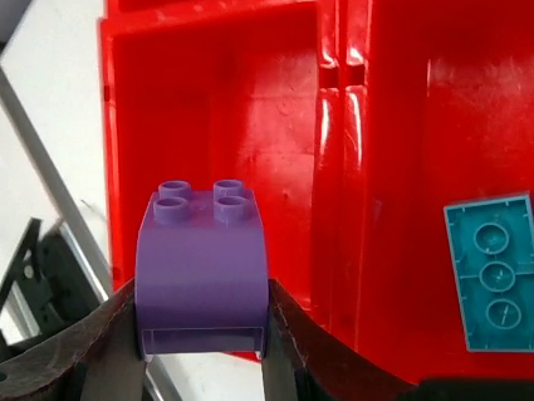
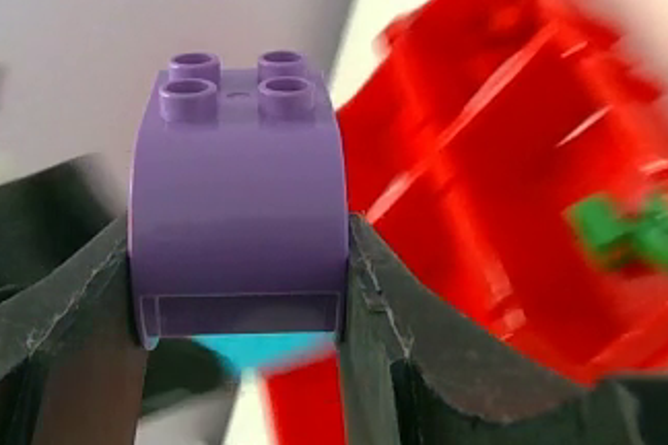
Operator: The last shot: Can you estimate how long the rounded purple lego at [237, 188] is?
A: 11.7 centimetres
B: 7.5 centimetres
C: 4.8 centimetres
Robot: C: 4.8 centimetres
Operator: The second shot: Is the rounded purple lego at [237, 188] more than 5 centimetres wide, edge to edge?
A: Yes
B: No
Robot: B: No
